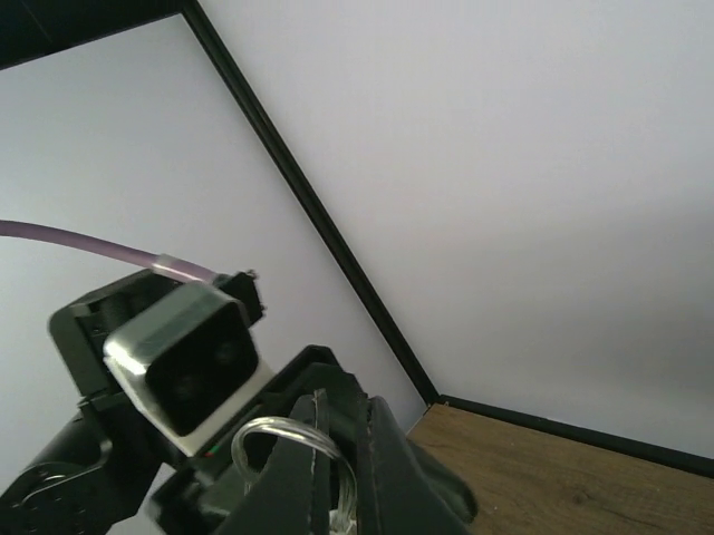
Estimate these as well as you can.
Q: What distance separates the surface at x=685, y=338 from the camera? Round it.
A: 50 centimetres
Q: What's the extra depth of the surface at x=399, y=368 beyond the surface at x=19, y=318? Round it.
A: 36 centimetres
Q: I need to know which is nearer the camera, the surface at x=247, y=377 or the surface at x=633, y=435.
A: the surface at x=247, y=377
